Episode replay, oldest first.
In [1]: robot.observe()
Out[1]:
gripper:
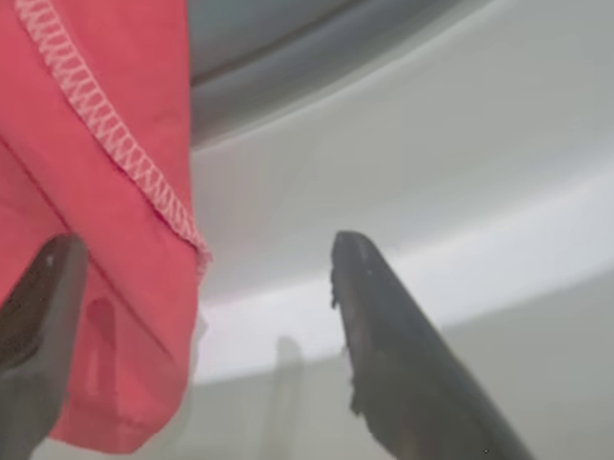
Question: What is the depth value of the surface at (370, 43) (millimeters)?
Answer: Approximately 116mm.

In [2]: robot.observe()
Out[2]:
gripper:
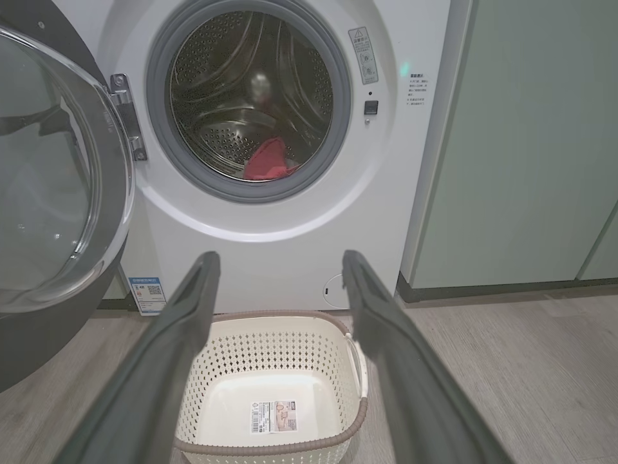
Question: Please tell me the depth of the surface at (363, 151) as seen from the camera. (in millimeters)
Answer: Approximately 567mm.

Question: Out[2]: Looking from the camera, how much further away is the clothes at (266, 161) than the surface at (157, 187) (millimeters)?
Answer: Approximately 165mm.

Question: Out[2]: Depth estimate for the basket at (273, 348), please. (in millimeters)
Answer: Approximately 622mm.

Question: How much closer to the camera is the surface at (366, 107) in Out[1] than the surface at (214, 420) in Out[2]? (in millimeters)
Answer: 425mm.

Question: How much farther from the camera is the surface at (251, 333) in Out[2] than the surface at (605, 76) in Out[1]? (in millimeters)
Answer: 474mm.

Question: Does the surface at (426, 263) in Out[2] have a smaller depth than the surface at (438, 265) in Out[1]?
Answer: Nope.

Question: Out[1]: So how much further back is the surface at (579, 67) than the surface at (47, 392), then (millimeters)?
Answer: Approximately 44mm.

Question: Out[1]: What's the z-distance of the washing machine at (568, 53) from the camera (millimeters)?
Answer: Approximately 124mm.

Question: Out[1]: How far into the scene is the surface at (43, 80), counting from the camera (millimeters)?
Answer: Approximately 111mm.

